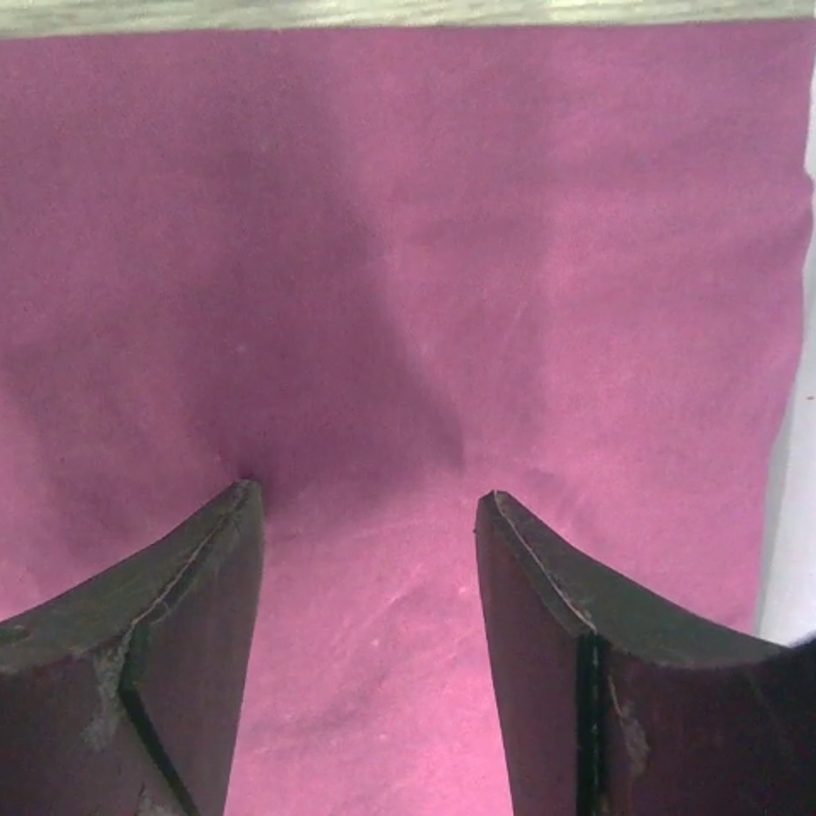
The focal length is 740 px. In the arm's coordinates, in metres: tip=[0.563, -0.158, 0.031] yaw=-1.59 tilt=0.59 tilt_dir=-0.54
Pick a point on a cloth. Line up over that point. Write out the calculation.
Cloth: at (373, 267)
Spot straight below the gripper: (349, 479)
Offset right in the image ≈ 0.005 m
Offset up in the image ≈ 0.045 m
Image right, in the arm's axes = (cos(yaw), sin(yaw)) = (cos(-1.59), sin(-1.59)) = (-0.019, -1.000)
Image up, in the arm's axes = (-sin(yaw), cos(yaw)) = (1.000, -0.019)
Move = offset right · image right + offset up · image up = 0.005 · (-0.019, -1.000) + 0.045 · (1.000, -0.019) = (0.045, -0.006) m
New position = tip + move = (0.563, -0.158) + (0.045, -0.006) = (0.608, -0.164) m
Distance to move = √(0.045² + (-0.006)²) = 0.045 m
Lined up before moving (within 0.02 m)? 0.045 ≥ 0.02, so no
